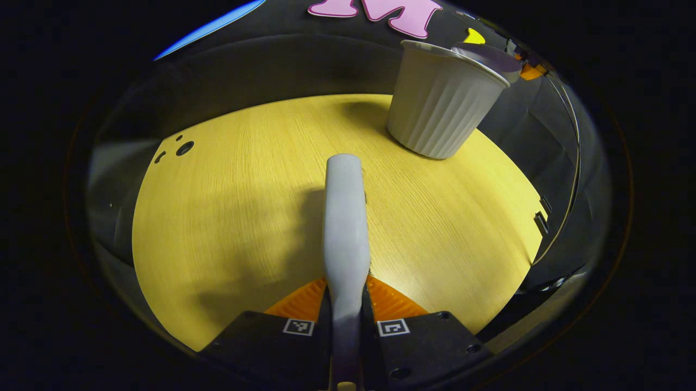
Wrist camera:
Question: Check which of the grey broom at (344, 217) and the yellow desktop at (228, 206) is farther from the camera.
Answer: The yellow desktop, by depth.

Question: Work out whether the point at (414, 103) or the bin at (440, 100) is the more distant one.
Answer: Looks like the point at (414, 103).

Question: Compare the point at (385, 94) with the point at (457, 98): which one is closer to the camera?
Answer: The point at (457, 98), it seems.

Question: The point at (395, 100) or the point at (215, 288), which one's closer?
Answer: The point at (215, 288), it seems.

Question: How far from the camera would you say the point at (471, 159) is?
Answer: Close to 0.352 meters.

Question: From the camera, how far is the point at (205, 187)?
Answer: Maybe 0.210 meters.

